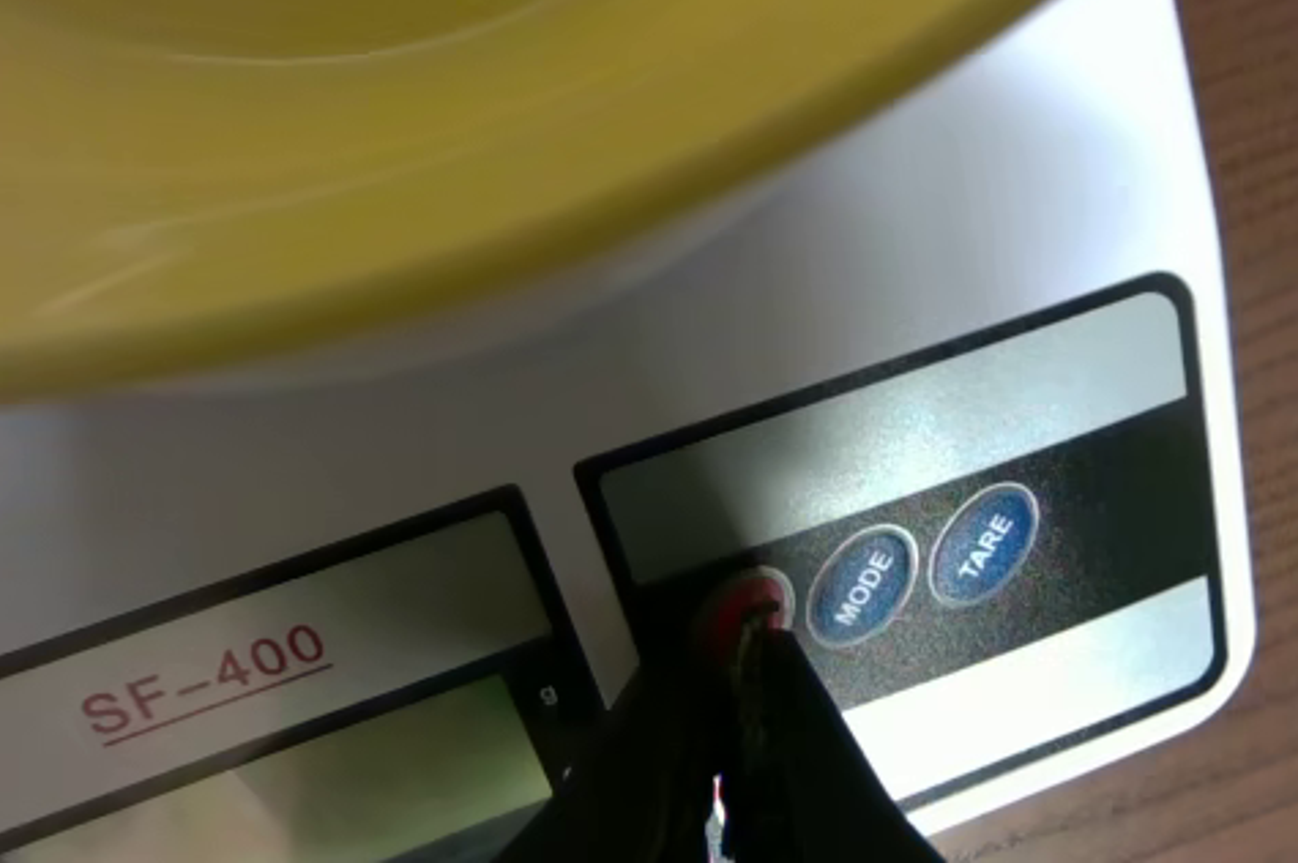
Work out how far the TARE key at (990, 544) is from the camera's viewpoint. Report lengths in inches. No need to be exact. 4 in
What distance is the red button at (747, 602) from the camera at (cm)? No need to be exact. 9 cm
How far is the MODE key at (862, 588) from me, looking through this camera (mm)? 97 mm
